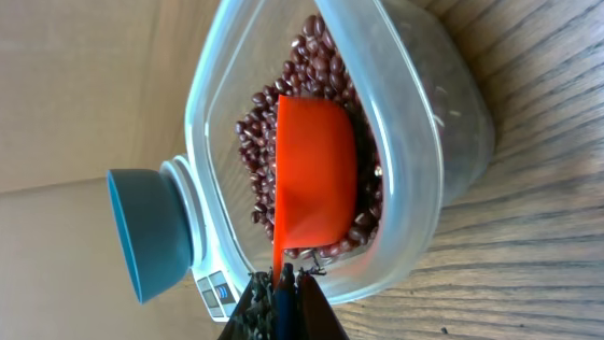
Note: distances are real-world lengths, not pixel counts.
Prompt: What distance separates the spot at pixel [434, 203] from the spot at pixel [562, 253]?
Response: roughly 73 millimetres

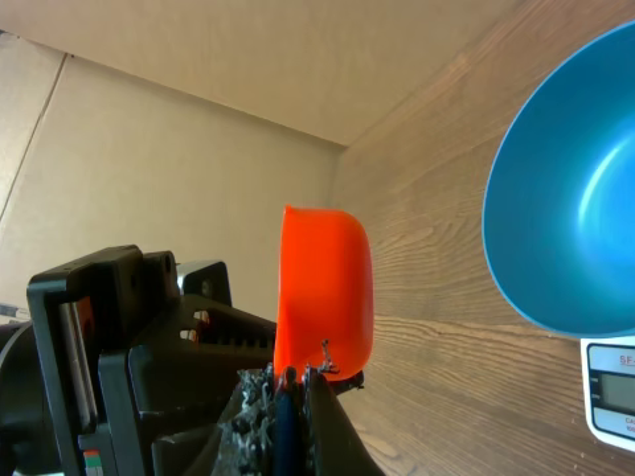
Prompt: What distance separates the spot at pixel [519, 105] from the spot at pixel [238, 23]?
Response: roughly 407 millimetres

